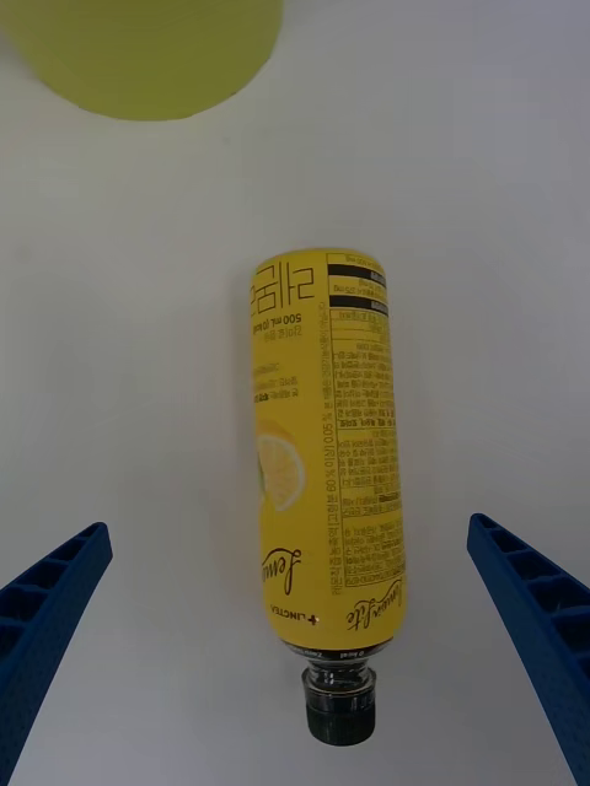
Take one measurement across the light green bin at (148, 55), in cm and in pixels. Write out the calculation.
Physical size ≈ 13.1 cm
Edges: (23, 60), (267, 60)
Size in pixels = 267 - 23 = 244 px
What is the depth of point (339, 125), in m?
0.276
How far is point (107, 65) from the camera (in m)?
0.227
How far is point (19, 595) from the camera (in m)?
0.106
